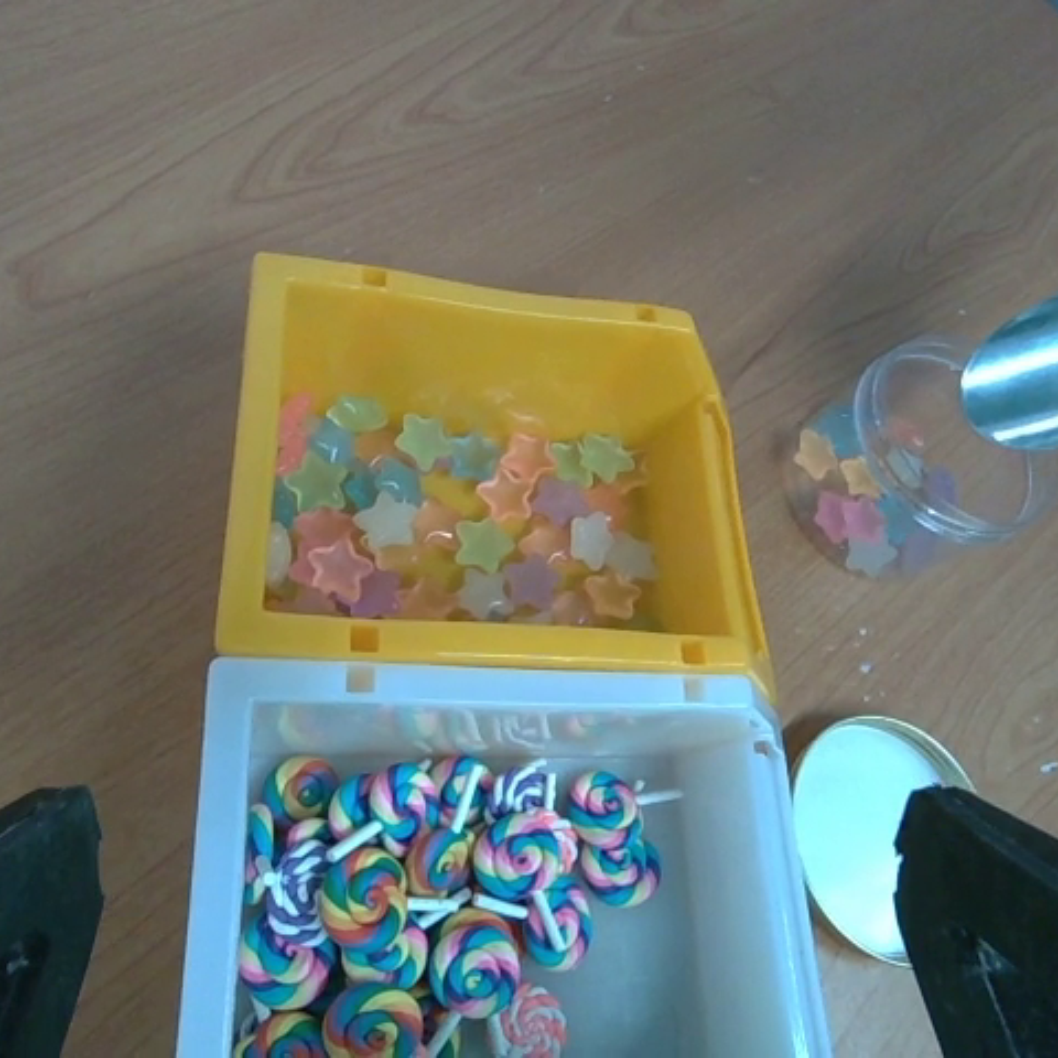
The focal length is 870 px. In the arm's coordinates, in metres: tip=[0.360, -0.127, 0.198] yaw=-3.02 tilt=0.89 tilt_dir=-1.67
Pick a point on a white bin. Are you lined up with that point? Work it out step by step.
White bin: pixel (699, 970)
Where the gripper would land if lowered straight down: (344, 893)
Gap right in the image ~ 0.117 m
Gap up in the image ~ -0.021 m
Image right, in the arm's axes = (cos(yaw), sin(yaw)) = (cos(-3.02), sin(-3.02)) = (-0.993, -0.121)
Image up, in the arm's axes = (-sin(yaw), cos(yaw)) = (0.121, -0.993)
Move = gap right * image right + gap up * image up = 0.117 * (-0.993, -0.121) + (-0.021) * (0.121, -0.993) = (-0.119, 0.007) m
Target = tip + move = (0.360, -0.127) + (-0.119, 0.007) = (0.241, -0.120) m
Distance to move = sqrt((-0.119)**2 + 0.007**2) = 0.119 m
Lined up (within 0.02 m)? 0.119 >= 0.02, so no
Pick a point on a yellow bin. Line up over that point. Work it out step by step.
Yellow bin: pixel (492, 362)
Where the gripper would land if lowered straight down: (344, 893)
Gap right in the image ~ 0.035 m
Gap up in the image ~ 0.163 m
Image right, in the arm's axes = (cos(yaw), sin(yaw)) = (cos(-3.02), sin(-3.02)) = (-0.993, -0.121)
Image up, in the arm's axes = (-sin(yaw), cos(yaw)) = (0.121, -0.993)
Move = gap right * image right + gap up * image up = 0.035 * (-0.993, -0.121) + 0.163 * (0.121, -0.993) = (-0.015, -0.166) m
Target = tip + move = (0.360, -0.127) + (-0.015, -0.166) = (0.345, -0.293) m
Distance to move = sqrt((-0.015)**2 + (-0.166)**2) = 0.167 m
Lined up to begin with (within 0.02 m)? 0.167 >= 0.02, so no
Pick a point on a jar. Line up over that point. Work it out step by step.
Jar: pixel (893, 483)
Where the gripper would land if lowered straight down: (344, 893)
Gap right in the image ~ 0.192 m
Gap up in the image ~ 0.143 m
Image right, in the arm's axes = (cos(yaw), sin(yaw)) = (cos(-3.02), sin(-3.02)) = (-0.993, -0.121)
Image up, in the arm's axes = (-sin(yaw), cos(yaw)) = (0.121, -0.993)
Move = gap right * image right + gap up * image up = 0.192 * (-0.993, -0.121) + 0.143 * (0.121, -0.993) = (-0.173, -0.165) m
Target = tip + move = (0.360, -0.127) + (-0.173, -0.165) = (0.187, -0.292) m
Distance to move = sqrt((-0.173)**2 + (-0.165)**2) = 0.239 m
Lined up to begin with (within 0.02 m)? 0.239 >= 0.02, so no
